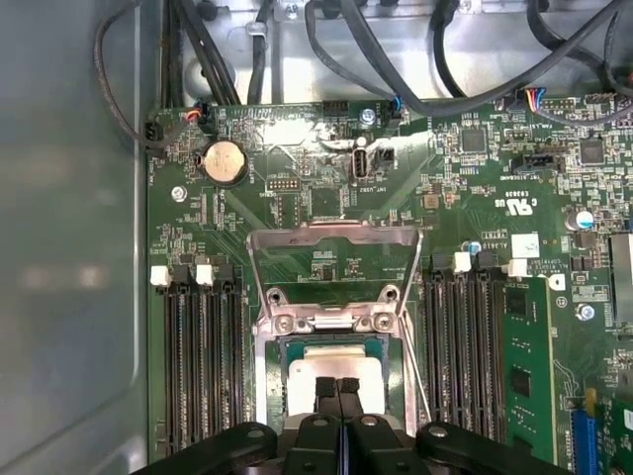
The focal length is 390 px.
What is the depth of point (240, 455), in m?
0.098
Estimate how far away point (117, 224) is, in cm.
17.0
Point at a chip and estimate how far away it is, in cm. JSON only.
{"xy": [591, 148], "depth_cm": 19.1}
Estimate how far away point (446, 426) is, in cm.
11.0
